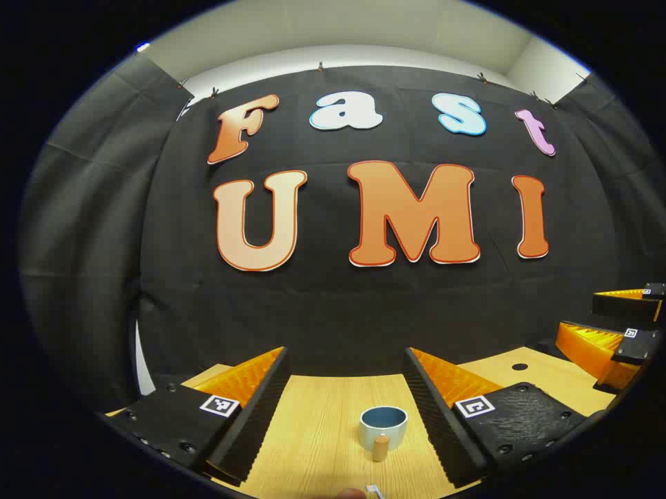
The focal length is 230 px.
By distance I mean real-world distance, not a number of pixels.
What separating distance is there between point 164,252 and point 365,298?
663 mm

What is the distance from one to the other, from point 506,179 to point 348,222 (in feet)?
1.693

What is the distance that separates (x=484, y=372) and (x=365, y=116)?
85.2 centimetres

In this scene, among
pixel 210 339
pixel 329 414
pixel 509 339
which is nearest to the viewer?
pixel 329 414

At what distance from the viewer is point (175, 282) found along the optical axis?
22.91 inches

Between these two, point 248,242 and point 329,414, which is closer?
point 329,414

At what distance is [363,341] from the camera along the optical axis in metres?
0.529

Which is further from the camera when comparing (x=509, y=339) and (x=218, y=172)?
(x=218, y=172)

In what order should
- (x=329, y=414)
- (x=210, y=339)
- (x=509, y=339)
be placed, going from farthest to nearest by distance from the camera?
1. (x=210, y=339)
2. (x=509, y=339)
3. (x=329, y=414)

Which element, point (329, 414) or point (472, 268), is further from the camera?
point (472, 268)

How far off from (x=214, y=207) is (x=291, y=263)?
312 mm

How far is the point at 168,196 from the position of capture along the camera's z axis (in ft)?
1.974

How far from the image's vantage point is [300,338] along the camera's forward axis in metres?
0.541

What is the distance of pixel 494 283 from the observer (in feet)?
1.629

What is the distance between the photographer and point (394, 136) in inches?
21.45

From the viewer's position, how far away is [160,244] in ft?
1.941

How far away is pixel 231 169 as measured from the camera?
1.933ft

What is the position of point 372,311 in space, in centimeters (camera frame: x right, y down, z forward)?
(10.0, 17.8, 53.4)

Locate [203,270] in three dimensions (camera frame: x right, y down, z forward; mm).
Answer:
(-387, 68, 580)

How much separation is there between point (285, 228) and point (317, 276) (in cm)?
16.3

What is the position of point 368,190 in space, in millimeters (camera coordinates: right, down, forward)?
(86, -167, 531)

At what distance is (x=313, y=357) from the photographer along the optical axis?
534mm

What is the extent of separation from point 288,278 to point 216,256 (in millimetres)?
236
